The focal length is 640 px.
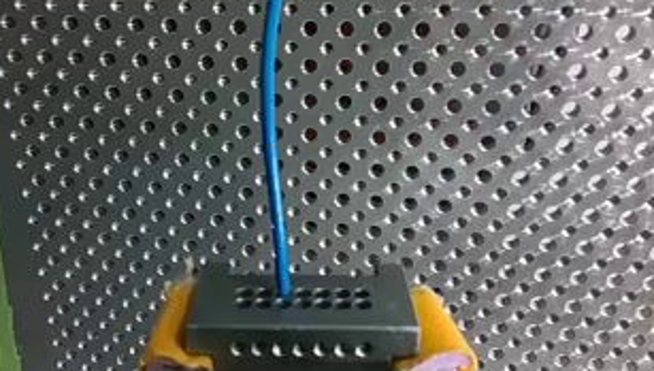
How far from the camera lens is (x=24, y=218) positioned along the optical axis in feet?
1.399

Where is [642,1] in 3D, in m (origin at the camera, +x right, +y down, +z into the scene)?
(0.153, -0.089, 0.326)

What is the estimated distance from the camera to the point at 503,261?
389 millimetres

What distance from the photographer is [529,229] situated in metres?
0.379

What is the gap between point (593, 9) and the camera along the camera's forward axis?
0.331m

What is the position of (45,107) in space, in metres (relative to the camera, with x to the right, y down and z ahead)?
(-0.174, -0.048, 0.393)

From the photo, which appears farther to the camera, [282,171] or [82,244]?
[82,244]

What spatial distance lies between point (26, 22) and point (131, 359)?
0.241m

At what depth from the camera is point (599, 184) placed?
363 mm

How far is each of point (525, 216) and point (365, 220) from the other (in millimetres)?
92

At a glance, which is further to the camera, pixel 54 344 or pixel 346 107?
pixel 54 344

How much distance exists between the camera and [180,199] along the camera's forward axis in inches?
15.91

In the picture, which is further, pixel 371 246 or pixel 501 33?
pixel 371 246

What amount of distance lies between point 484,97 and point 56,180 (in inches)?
10.68

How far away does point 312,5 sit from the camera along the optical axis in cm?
34.8

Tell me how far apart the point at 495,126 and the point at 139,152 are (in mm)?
212

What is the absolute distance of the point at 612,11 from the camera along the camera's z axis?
33.0cm
